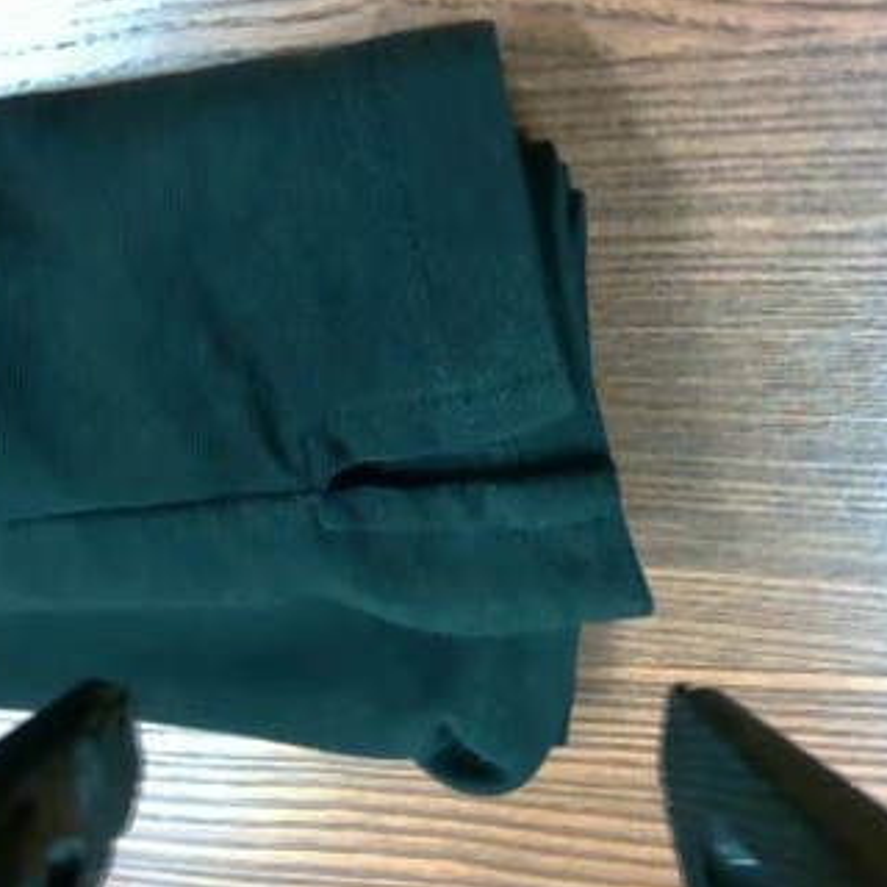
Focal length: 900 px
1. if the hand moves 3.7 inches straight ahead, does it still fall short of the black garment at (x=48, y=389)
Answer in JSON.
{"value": false}
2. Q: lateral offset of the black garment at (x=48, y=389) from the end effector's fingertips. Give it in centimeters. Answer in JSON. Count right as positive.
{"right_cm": -6}
